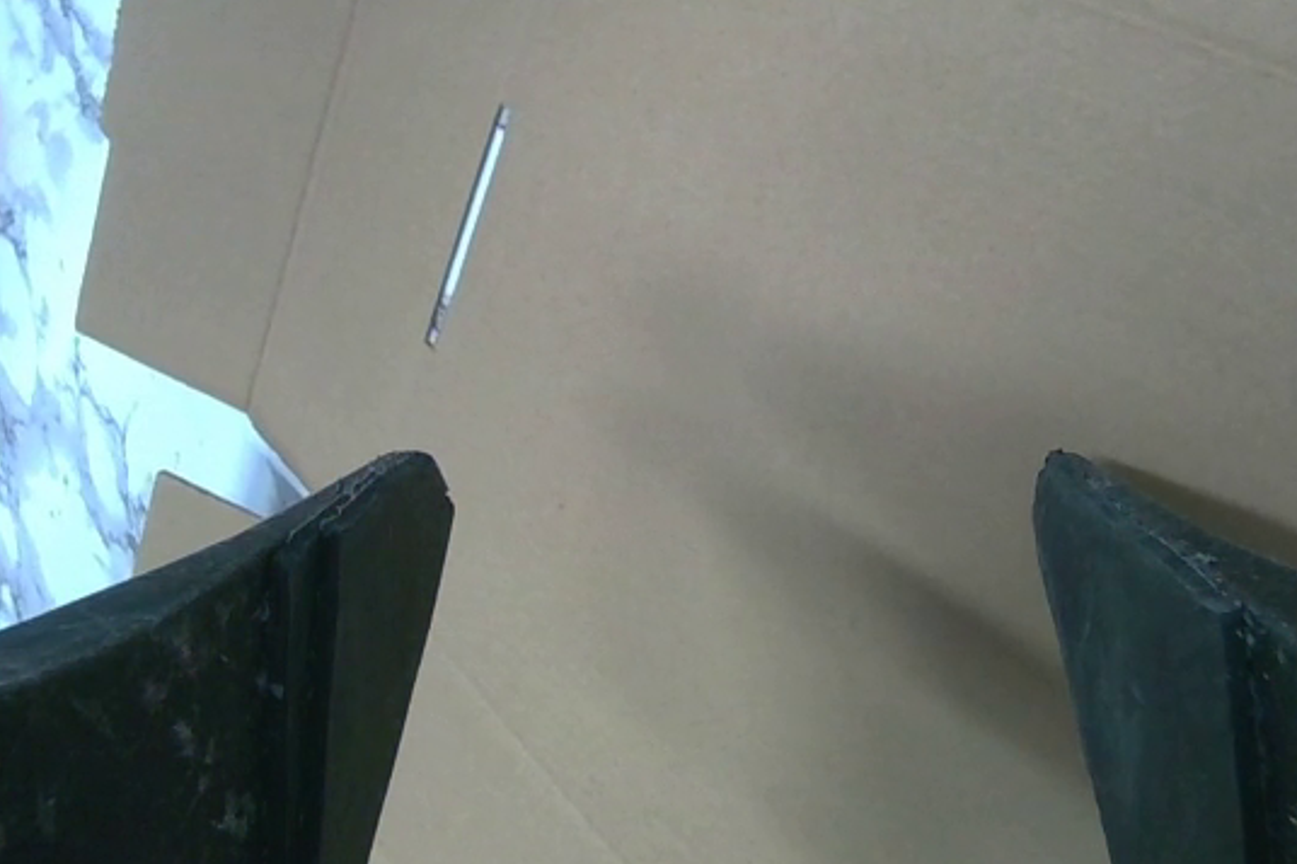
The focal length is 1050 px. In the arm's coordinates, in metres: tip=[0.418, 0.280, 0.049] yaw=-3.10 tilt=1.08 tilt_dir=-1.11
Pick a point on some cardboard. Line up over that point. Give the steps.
Cardboard: pixel (1111, 119)
Where the gripper would land: (863, 464)
Offset right in the image ≈ 0.044 m
Offset up in the image ≈ 0.050 m
Image right, in the arm's axes = (cos(yaw), sin(yaw)) = (cos(-3.10), sin(-3.10)) = (-0.999, -0.042)
Image up, in the arm's axes = (-sin(yaw), cos(yaw)) = (0.042, -0.999)
Move = offset right × image right + offset up × image up = 0.044 × (-0.999, -0.042) + 0.050 × (0.042, -0.999) = (-0.042, -0.052) m
Goal = tip + move = (0.418, 0.280) + (-0.042, -0.052) = (0.376, 0.228) m
Distance to move = √((-0.042)² + (-0.052)²) = 0.067 m
Lined up already (within 0.02 m)? 0.067 ≥ 0.02, so no
